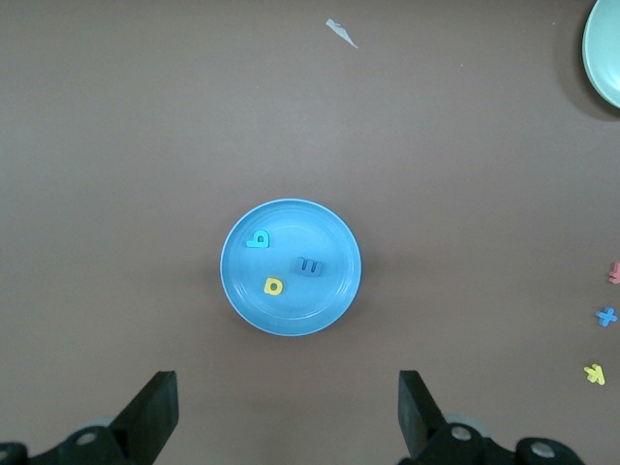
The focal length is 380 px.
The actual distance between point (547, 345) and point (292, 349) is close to 15.6 inches.
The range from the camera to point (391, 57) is 20.4 inches.
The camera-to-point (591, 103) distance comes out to 21.0 inches.
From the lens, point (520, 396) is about 23.1 inches away.
